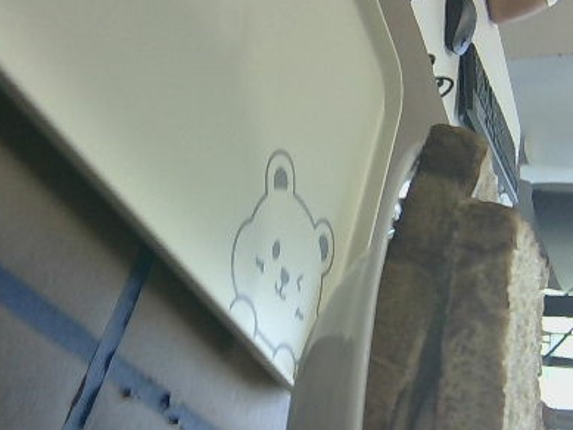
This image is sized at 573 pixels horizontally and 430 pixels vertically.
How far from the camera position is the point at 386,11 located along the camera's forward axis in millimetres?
442

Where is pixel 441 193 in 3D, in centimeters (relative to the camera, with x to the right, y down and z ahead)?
(3.6, -0.5, 16.0)

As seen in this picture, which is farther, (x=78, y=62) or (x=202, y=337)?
(x=202, y=337)

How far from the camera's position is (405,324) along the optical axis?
142 mm

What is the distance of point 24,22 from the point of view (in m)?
0.178

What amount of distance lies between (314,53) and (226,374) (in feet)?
0.569

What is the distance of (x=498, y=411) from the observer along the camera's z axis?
5.02 inches

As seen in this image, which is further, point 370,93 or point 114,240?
point 370,93

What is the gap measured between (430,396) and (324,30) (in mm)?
270

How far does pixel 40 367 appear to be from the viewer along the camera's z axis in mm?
189

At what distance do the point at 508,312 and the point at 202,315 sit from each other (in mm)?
142

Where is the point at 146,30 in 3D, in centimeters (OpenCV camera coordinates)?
(-4.6, -6.1, 22.6)

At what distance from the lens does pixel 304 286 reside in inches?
12.82

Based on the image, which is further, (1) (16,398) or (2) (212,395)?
(2) (212,395)

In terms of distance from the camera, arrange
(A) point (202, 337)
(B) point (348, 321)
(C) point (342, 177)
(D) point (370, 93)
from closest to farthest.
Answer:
(B) point (348, 321) → (A) point (202, 337) → (C) point (342, 177) → (D) point (370, 93)

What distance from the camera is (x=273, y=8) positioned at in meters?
0.312

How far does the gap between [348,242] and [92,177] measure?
212mm

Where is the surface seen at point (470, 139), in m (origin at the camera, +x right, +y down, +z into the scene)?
(0.046, -0.019, 0.169)

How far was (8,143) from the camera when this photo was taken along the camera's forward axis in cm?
17.9

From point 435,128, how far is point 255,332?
134 mm

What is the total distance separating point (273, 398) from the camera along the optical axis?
11.78 inches

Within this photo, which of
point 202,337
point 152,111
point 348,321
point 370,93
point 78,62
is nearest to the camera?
point 348,321

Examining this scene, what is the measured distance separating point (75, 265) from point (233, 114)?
0.100 metres
